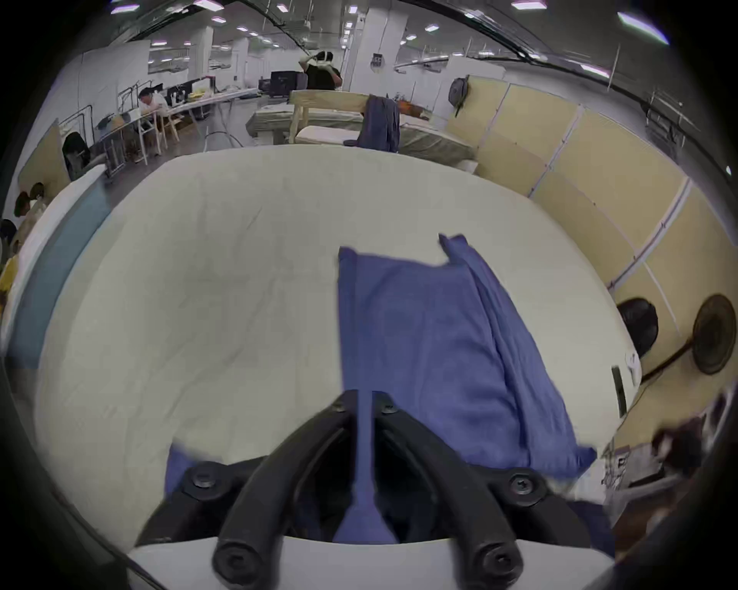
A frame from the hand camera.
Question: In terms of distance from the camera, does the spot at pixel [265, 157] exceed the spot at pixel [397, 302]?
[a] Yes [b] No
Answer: a

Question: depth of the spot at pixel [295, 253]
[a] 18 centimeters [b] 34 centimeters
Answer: b

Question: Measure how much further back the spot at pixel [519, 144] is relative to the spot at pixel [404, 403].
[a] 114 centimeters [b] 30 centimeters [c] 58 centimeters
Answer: a

